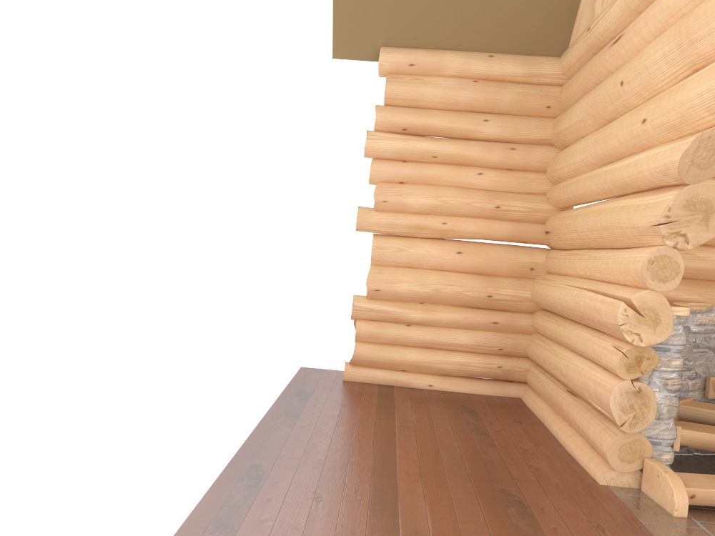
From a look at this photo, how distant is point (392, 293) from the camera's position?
8223 millimetres

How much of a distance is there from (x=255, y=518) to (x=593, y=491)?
107 inches

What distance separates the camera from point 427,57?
318 inches

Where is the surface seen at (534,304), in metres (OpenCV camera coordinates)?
(2.27, 0.47, 8.11)

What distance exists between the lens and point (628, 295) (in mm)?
5145

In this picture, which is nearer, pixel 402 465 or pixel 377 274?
pixel 402 465

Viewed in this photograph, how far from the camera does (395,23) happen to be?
799cm

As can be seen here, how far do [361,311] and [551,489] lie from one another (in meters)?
3.84

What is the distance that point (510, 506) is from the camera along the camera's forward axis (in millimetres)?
4564

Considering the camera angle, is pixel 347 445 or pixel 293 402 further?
pixel 293 402

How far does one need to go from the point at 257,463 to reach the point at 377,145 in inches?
178

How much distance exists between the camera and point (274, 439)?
566cm

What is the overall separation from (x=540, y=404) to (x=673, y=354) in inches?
95.9

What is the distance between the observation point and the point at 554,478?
5236mm

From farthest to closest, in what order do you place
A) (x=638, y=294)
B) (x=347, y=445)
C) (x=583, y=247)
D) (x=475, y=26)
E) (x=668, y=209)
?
(x=475, y=26), (x=583, y=247), (x=347, y=445), (x=638, y=294), (x=668, y=209)

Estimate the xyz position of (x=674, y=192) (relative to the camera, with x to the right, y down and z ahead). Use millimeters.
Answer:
(2335, -555, 4660)

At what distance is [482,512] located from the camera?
14.5 feet

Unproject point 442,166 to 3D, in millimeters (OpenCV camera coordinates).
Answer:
(1104, -1306, 8182)

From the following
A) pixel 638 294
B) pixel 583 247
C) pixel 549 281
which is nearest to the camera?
pixel 638 294

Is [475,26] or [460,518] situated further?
[475,26]

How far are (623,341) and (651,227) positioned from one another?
103 centimetres

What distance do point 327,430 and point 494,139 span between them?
433 centimetres

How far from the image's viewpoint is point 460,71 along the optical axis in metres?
8.08
